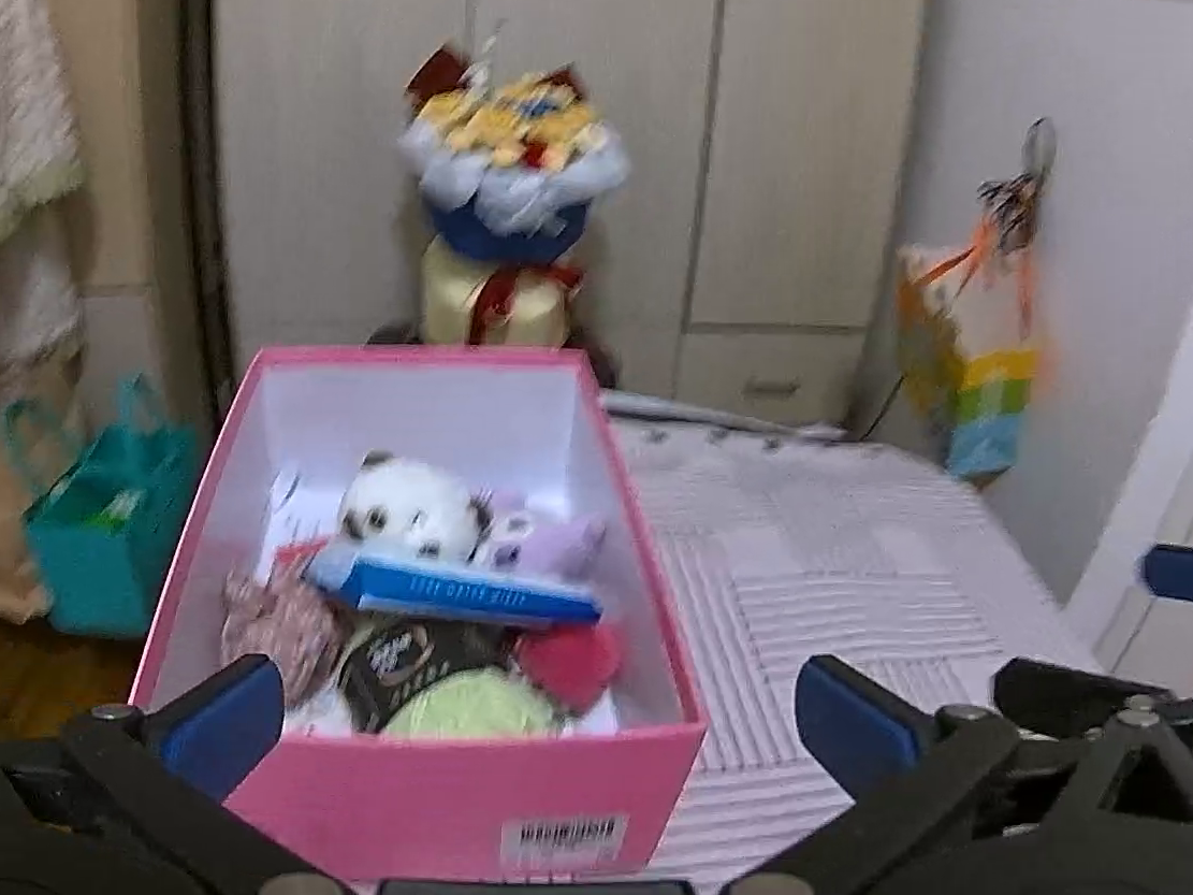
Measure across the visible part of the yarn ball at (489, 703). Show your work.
True span ≈ 6.0 cm
Endpoints: (404, 705), (549, 703)
Apparent span = √((549 - 404)² + (705 - 703)²) = 145 px
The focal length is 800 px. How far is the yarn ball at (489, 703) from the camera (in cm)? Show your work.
Depth = focal length × true span / apparent span = 800 × 6.0 / 145 = 33.1 cm
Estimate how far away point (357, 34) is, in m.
0.958
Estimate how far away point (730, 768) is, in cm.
38.2
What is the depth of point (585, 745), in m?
0.262
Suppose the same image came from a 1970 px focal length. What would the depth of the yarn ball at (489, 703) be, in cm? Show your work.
Depth = focal length × true span / apparent span = 1970 × 6.0 / 145 = 81.5 cm
